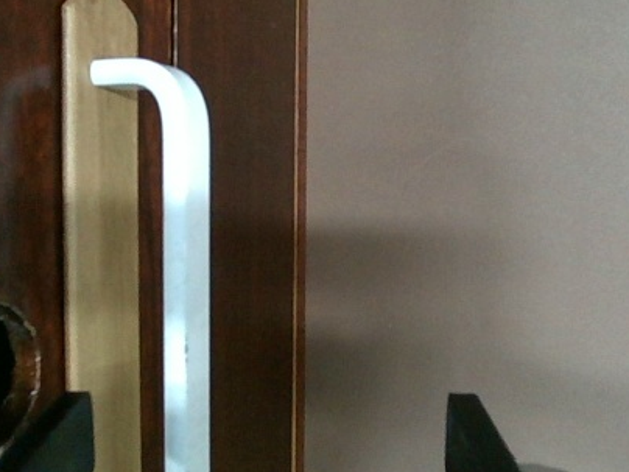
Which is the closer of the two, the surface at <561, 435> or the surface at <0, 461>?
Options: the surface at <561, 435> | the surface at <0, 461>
the surface at <0, 461>
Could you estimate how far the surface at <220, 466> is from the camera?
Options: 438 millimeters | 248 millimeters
248 millimeters
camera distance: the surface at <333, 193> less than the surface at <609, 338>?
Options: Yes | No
No
